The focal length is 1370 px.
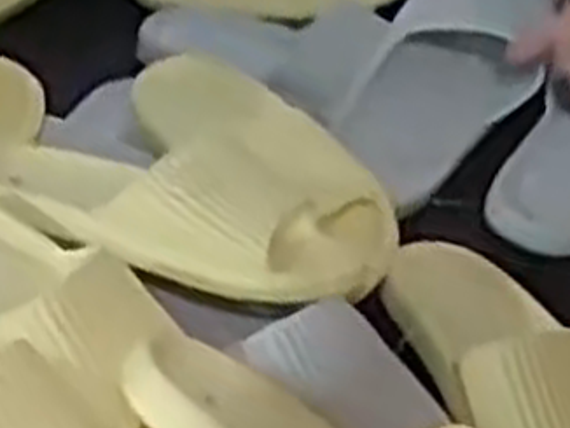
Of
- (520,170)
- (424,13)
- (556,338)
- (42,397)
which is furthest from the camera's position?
(424,13)

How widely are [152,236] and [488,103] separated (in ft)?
1.539

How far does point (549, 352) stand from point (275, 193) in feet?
0.601

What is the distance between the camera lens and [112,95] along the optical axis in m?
0.998

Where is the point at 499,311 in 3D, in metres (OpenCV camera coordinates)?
(0.130, 0.059, 0.839)

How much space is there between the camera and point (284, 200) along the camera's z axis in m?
0.821

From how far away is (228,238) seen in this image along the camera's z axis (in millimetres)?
770

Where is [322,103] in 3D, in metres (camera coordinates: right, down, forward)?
(0.034, -0.100, 1.249)

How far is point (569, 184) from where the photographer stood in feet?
3.646

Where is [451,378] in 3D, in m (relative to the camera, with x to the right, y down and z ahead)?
(0.095, 0.094, 0.786)

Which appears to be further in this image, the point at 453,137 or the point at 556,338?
the point at 453,137

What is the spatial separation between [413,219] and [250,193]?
0.658 feet

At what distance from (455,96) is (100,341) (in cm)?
56.4

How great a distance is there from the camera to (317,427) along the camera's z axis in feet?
2.253

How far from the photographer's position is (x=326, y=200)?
854mm

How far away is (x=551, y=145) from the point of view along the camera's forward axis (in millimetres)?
1086

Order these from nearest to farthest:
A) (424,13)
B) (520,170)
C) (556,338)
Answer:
(556,338)
(520,170)
(424,13)

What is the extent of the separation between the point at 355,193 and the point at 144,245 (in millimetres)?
181

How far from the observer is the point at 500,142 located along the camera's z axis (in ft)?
3.745

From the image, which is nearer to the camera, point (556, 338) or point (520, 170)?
point (556, 338)

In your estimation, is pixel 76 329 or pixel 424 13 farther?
pixel 424 13

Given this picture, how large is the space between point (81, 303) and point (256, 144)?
18.2 centimetres

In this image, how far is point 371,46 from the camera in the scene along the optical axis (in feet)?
3.785
